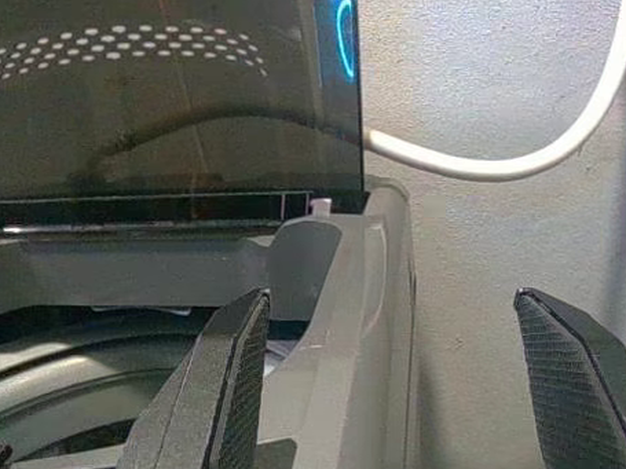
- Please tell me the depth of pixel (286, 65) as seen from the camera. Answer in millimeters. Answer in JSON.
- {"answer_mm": 441}
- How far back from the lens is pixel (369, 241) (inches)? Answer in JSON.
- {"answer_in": 14.3}
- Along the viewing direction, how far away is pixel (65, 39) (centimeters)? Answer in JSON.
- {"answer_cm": 47.7}
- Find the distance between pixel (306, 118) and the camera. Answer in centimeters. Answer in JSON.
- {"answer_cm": 44.7}
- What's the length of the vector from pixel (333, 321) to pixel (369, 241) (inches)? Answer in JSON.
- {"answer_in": 4.4}
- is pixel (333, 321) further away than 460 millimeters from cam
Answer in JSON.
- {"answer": false}
